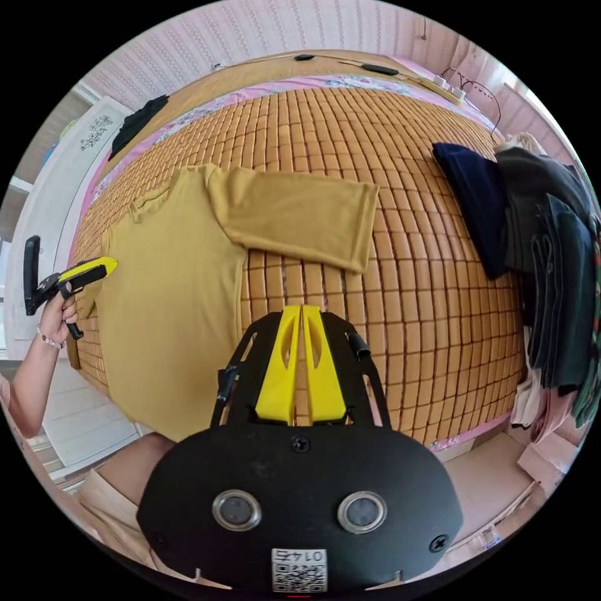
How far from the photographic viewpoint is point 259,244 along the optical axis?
0.22 metres

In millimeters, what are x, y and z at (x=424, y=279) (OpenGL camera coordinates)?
(157, 33, -191)

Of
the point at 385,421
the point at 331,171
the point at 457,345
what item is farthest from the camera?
the point at 331,171

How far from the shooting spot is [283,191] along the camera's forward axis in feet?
0.73

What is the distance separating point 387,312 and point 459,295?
119mm

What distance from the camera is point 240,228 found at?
0.23 metres

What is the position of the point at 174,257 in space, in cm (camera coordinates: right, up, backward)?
(-21.6, 8.0, -24.4)

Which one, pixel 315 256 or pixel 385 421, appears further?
pixel 315 256

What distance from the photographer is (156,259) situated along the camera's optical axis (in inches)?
9.87

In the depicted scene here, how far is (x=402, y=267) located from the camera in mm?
195

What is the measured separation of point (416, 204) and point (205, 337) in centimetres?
36.0

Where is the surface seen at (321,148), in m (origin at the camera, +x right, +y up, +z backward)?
(0.033, 0.262, -0.224)

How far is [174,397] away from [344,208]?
390 millimetres

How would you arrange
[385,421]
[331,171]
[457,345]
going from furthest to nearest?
[331,171] → [457,345] → [385,421]

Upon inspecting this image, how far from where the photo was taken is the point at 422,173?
7.86 inches

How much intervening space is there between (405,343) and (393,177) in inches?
9.60

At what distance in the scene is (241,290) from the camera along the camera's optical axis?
0.721 feet

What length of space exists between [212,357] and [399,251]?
0.29m

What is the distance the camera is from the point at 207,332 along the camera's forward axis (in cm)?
22.3

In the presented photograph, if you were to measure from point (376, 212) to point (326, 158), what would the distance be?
12.5cm

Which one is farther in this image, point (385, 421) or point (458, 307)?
point (458, 307)

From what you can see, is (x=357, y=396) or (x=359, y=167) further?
(x=359, y=167)

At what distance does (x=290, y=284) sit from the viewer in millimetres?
211
